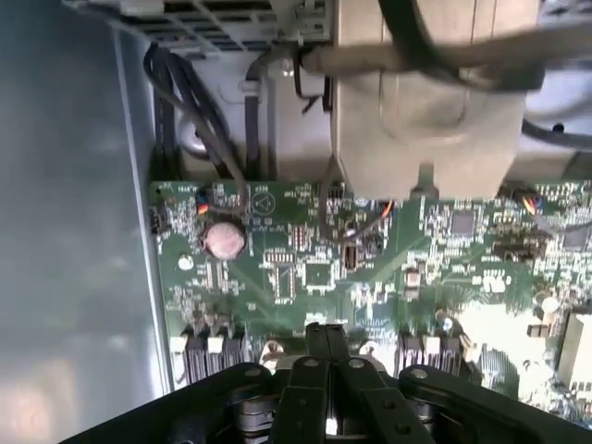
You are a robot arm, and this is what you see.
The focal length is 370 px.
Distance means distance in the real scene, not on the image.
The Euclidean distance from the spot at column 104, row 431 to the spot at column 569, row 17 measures 18.1 cm.
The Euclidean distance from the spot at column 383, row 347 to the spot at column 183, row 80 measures 18.1 cm.
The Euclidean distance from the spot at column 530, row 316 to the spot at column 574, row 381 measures 4.4 cm.
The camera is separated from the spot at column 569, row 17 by 12.1 cm.
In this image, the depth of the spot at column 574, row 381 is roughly 20.1 cm.
